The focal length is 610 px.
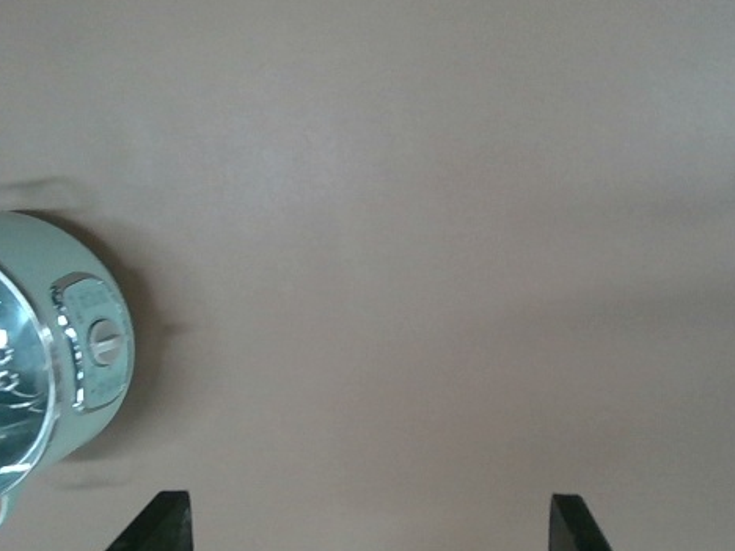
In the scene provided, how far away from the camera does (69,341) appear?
510mm

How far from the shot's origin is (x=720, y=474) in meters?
0.57

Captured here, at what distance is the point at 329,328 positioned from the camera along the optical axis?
1.968ft

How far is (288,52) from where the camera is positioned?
56.7cm

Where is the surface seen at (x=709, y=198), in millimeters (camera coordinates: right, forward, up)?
(310, 533, 70)

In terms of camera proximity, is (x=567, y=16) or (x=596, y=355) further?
(x=596, y=355)

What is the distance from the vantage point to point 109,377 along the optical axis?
1.809 feet

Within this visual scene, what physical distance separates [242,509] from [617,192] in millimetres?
494

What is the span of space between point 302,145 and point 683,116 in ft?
1.13

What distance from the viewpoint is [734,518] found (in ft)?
1.88

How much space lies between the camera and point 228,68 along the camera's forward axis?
1.890 feet

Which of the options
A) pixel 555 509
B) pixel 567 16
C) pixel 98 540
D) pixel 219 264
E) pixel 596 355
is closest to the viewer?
pixel 555 509

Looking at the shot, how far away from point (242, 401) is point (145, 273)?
0.522 feet

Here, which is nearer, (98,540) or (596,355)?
(596,355)

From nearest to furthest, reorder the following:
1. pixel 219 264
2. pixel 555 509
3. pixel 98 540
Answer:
pixel 555 509, pixel 219 264, pixel 98 540

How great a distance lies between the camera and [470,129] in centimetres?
55.4

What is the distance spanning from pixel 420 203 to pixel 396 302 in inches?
3.82

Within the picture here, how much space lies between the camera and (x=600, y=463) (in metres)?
0.58

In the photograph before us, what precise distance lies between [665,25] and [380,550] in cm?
57.3

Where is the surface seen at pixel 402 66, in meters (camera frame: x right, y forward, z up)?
(0.033, 0.554, 0.188)

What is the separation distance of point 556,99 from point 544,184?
7.5 cm

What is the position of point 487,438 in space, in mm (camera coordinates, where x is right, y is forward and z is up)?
(120, 594, -163)

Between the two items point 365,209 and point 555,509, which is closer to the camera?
point 555,509
